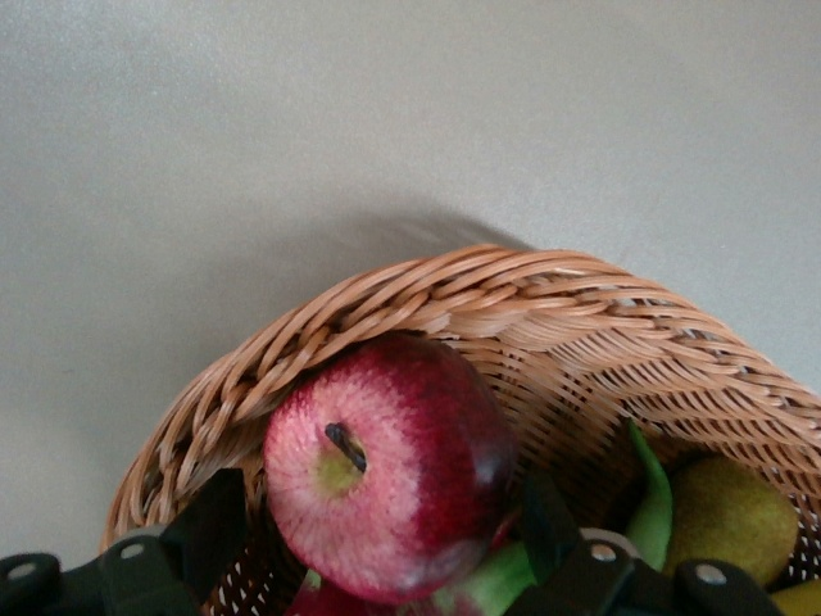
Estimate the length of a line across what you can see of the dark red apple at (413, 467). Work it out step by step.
Actual span: about 7.1 cm
Endpoints: (267, 496), (516, 448)
Apparent span = sqrt((516 - 267)^2 + (496 - 448)^2) = 254 px
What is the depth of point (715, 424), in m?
0.203
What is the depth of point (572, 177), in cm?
20.3
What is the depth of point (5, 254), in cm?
17.7
